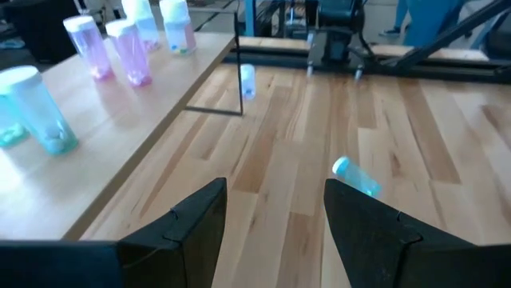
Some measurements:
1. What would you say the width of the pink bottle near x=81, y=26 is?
My estimate is 2.7 centimeters.
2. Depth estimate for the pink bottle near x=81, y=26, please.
The depth is 25.5 centimeters.
